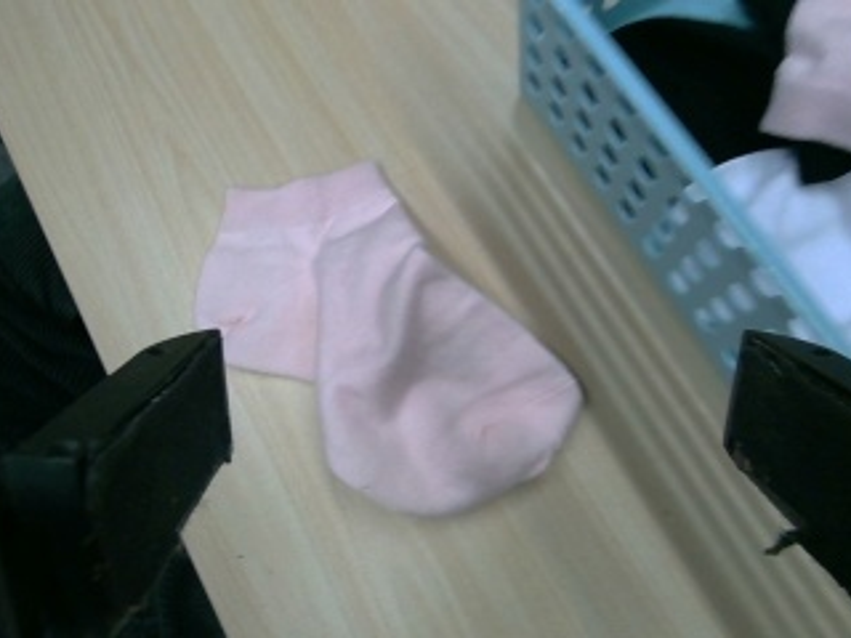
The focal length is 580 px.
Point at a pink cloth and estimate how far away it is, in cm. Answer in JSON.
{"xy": [336, 307], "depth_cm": 20.3}
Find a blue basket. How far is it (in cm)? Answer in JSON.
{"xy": [724, 272], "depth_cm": 15.8}
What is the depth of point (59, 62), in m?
0.271
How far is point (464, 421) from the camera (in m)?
0.200
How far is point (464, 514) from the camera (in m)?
0.205
